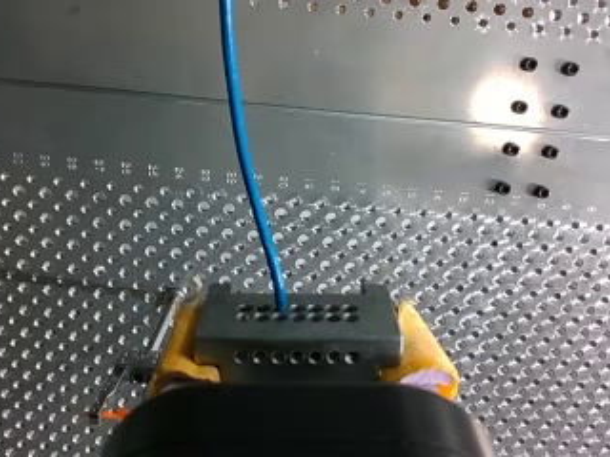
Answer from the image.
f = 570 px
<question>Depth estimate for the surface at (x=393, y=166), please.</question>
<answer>about 440 millimeters</answer>
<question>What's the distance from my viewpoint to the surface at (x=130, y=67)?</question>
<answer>about 412 millimeters</answer>
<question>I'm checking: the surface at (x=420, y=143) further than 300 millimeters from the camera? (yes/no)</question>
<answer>yes</answer>
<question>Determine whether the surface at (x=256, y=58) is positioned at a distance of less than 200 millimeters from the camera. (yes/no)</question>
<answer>no</answer>
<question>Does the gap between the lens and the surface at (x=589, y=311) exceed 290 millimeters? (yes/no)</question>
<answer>yes</answer>
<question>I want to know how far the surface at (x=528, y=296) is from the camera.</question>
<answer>about 475 millimeters</answer>
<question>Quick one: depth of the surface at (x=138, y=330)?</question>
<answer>about 474 millimeters</answer>
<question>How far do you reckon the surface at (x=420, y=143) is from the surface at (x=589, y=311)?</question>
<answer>about 205 millimeters</answer>
